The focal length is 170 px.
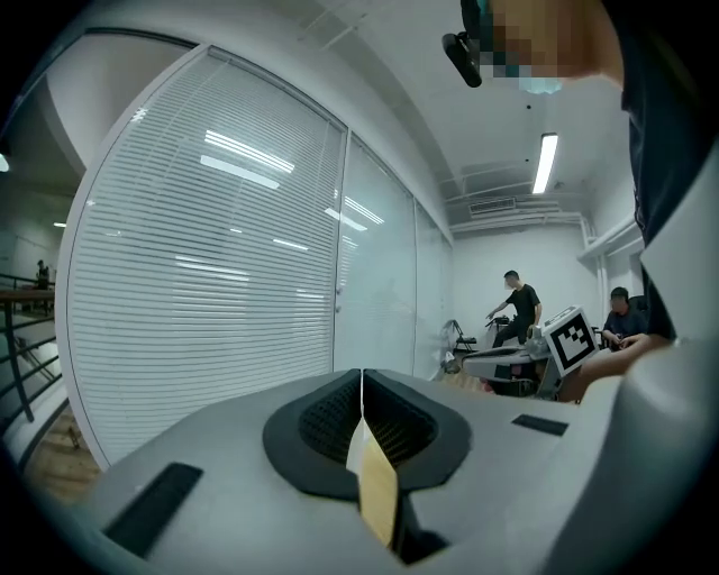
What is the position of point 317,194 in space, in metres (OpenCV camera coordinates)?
(-0.240, -0.503, 0.842)

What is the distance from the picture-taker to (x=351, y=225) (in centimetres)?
102.4

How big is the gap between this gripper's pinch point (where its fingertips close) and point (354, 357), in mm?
957

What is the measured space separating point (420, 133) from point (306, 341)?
300.5 cm

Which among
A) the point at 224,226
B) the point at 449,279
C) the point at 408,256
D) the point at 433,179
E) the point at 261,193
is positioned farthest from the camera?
the point at 449,279

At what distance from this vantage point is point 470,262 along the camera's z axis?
3436 mm

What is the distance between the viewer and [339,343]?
90.2cm

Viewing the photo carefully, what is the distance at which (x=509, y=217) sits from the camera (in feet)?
8.553

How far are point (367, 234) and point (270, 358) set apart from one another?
0.955 meters

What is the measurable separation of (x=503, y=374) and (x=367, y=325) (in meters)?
0.950

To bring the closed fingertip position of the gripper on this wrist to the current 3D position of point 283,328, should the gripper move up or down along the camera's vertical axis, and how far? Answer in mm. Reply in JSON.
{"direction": "down", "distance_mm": 127}

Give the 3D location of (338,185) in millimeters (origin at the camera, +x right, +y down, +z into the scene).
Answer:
(-141, -631, 959)

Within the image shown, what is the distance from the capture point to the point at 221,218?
19.64 inches

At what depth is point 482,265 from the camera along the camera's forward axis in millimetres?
3274

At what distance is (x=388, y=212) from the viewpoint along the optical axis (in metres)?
1.399

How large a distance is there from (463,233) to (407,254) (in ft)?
9.602

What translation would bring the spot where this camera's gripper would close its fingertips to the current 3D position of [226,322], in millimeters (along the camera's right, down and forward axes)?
(-494, 77, 399)

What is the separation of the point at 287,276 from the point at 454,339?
3693 mm

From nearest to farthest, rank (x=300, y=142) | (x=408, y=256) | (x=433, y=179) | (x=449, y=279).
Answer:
(x=300, y=142) → (x=408, y=256) → (x=433, y=179) → (x=449, y=279)

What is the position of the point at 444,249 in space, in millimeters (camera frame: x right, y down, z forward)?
(1542, -689, 2929)

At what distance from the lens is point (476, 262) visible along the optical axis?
3350 mm

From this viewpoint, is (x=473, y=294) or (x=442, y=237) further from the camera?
(x=473, y=294)

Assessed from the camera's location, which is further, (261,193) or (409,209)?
(409,209)

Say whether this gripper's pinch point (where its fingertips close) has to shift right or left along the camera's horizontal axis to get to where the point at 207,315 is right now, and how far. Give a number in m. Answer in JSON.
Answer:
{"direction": "left", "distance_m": 0.538}

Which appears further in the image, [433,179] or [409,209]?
[433,179]

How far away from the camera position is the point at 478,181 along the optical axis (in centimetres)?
259.3

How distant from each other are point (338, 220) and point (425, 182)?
6.956ft
